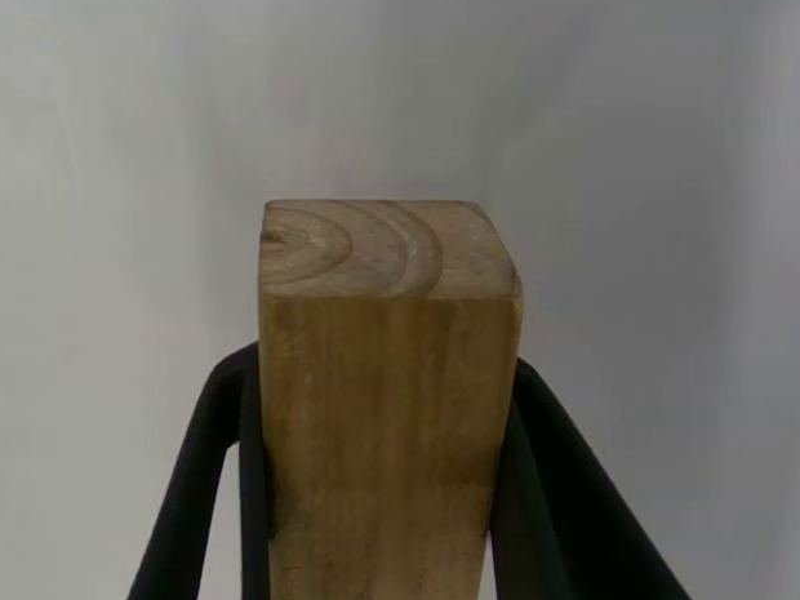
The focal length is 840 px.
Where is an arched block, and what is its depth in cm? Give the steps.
Location: (382, 421)
Edges: (263, 432), (505, 432)
Span in the image = 505 - 263 = 242 px
Actual span ≈ 3.1 cm
Depth = focal length × actual span / span in the image = 840 × 3.1 / 242 = 10.8 cm
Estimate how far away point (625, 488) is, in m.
0.169
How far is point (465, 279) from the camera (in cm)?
10.0
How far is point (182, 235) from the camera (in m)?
0.153
